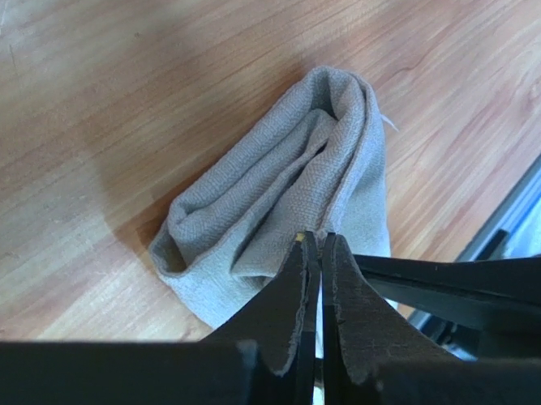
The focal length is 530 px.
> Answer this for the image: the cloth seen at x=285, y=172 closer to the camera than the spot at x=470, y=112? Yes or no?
Yes.
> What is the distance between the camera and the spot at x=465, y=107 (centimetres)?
31.1 cm.
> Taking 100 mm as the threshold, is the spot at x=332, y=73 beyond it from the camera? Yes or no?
Yes.
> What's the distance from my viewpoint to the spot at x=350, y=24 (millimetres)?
188 mm.
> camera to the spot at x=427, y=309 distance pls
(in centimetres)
18.0 cm.
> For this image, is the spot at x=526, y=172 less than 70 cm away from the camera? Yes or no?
Yes.
